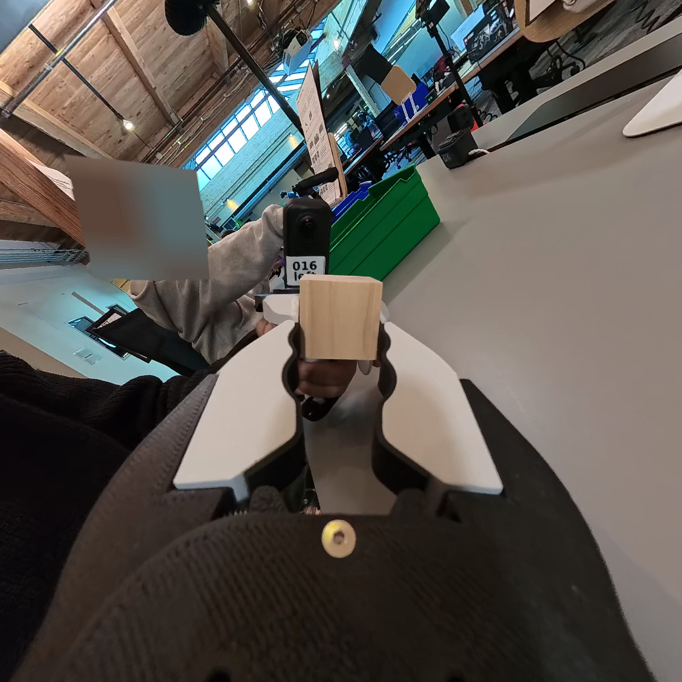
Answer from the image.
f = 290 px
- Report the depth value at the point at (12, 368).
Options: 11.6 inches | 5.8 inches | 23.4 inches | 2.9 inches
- 11.6 inches
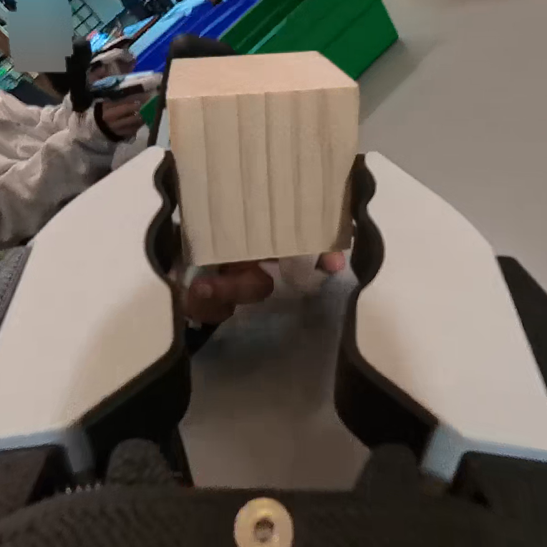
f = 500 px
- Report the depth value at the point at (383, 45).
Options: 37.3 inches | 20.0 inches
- 20.0 inches
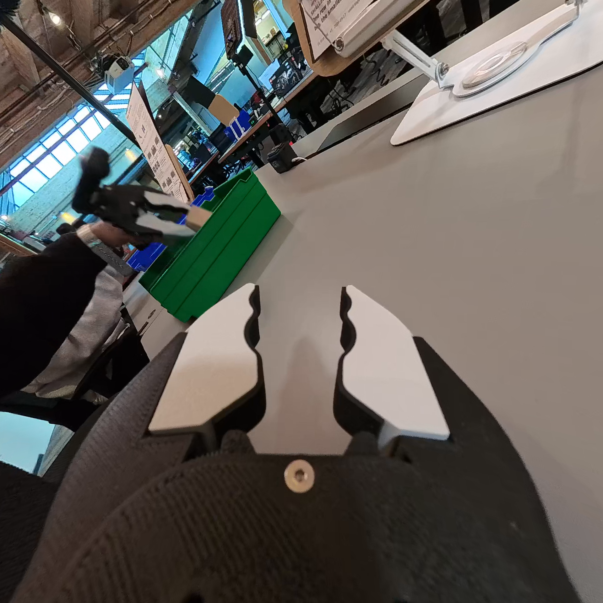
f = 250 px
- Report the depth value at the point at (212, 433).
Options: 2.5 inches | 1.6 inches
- 2.5 inches
